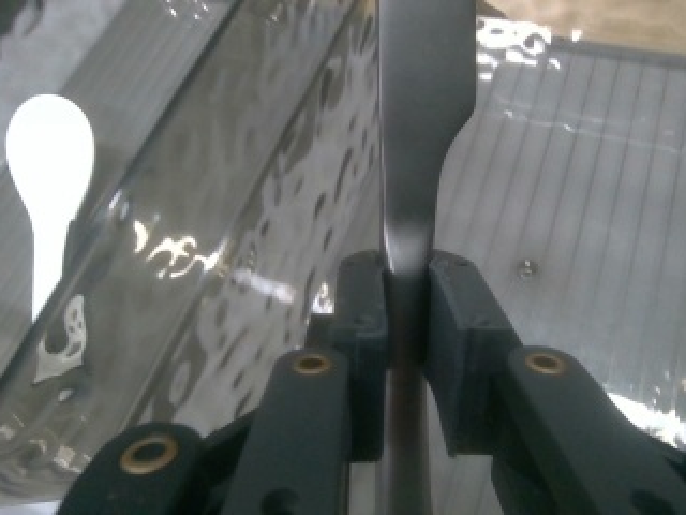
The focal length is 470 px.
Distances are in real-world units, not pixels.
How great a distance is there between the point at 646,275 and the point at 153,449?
0.18 metres

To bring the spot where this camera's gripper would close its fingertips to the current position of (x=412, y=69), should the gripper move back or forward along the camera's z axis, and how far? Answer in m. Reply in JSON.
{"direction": "back", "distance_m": 0.035}

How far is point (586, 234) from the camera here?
0.593 ft

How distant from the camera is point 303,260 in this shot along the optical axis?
0.646 feet

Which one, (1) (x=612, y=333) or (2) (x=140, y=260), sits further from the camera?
(1) (x=612, y=333)

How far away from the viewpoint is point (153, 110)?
0.807 feet

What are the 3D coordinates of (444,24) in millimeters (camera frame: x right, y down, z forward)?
(17, -38, 76)

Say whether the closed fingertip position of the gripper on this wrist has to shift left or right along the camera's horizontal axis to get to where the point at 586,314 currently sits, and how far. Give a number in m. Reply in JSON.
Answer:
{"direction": "right", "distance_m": 0.077}

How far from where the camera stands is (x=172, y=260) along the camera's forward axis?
0.16 m

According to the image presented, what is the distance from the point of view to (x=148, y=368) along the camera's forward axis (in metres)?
0.16

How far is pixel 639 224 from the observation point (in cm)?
17.9

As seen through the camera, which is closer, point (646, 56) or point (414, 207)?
point (414, 207)

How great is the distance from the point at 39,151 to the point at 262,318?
0.14 meters

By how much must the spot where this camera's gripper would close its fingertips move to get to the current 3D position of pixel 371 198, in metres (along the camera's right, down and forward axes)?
(-0.001, -0.032, 0.089)

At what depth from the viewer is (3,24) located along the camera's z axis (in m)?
0.23

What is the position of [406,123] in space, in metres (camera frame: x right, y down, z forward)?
(0.011, -0.023, 0.079)

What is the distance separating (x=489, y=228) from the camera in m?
0.19

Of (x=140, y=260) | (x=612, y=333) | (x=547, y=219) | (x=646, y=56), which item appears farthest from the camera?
(x=646, y=56)

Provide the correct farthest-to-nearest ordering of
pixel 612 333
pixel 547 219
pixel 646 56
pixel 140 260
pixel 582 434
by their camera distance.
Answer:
pixel 646 56
pixel 547 219
pixel 612 333
pixel 140 260
pixel 582 434

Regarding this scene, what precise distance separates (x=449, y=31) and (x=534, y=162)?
137mm

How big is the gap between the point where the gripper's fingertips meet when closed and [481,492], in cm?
8.6

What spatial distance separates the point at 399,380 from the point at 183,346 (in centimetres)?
11.4

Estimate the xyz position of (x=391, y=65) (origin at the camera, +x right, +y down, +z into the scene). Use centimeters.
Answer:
(0.8, -3.1, 7.6)

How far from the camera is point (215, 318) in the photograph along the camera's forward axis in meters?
0.19

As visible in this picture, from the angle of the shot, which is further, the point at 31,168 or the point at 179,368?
the point at 31,168

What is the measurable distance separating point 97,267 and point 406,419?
0.305 ft

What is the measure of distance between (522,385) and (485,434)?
1.7cm
